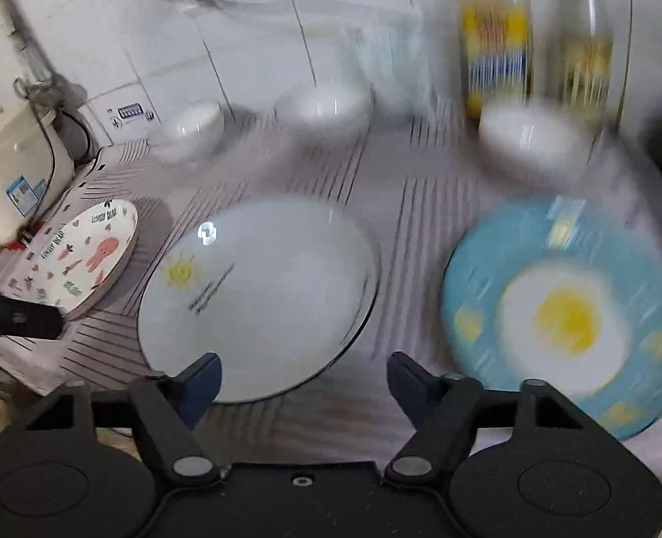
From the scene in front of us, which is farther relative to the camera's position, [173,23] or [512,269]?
[173,23]

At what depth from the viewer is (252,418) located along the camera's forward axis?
234 millimetres

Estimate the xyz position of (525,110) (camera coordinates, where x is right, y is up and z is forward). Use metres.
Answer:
(0.208, 0.166, 0.326)

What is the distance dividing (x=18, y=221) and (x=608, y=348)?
81.6 centimetres

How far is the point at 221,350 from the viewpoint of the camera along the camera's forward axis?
272mm

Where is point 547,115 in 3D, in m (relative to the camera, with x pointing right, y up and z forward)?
(0.226, 0.158, 0.312)

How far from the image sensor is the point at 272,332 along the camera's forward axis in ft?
0.903

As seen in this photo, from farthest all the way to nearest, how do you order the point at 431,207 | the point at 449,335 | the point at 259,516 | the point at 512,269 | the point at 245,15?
the point at 245,15
the point at 431,207
the point at 512,269
the point at 449,335
the point at 259,516

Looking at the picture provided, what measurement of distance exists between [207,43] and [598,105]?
0.505 metres

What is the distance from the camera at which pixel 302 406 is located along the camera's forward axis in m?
0.235

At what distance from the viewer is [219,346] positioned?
27.5 centimetres

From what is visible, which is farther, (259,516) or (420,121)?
(420,121)

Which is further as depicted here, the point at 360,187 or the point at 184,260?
the point at 360,187

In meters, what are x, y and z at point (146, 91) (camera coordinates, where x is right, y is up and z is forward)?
(-0.300, 0.296, 0.505)

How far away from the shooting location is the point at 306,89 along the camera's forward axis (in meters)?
0.456

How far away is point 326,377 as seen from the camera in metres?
0.247

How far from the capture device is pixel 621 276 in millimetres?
225

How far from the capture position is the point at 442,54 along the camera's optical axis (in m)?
0.395

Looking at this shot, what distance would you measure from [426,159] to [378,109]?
0.097m

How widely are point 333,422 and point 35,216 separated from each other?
2.105ft

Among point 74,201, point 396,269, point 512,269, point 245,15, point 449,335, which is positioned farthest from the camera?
point 74,201

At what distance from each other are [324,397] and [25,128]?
0.676 metres

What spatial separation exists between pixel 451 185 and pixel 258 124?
0.312 m
